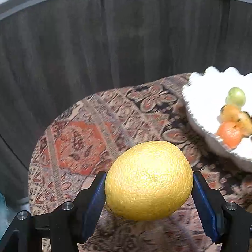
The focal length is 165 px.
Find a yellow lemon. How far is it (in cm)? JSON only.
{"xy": [148, 181], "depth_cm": 8.8}
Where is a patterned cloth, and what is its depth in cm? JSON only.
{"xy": [87, 137], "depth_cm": 28.7}
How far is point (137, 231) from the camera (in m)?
0.18
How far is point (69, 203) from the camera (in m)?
0.07
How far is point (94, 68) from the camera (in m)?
0.41
